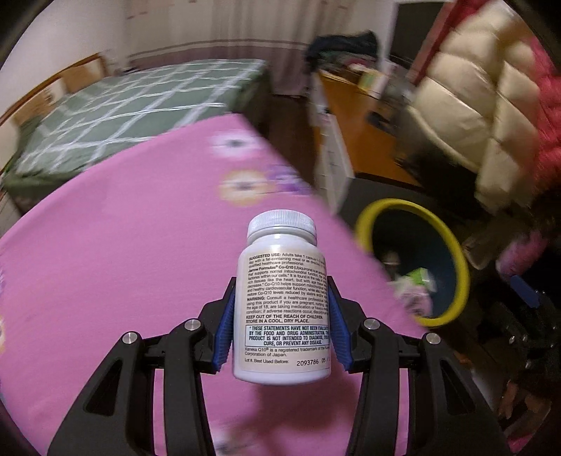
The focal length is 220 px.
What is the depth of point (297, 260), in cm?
9.5
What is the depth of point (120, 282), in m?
0.168
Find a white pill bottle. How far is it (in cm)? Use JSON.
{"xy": [281, 314], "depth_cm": 8.2}
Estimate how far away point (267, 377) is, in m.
0.070
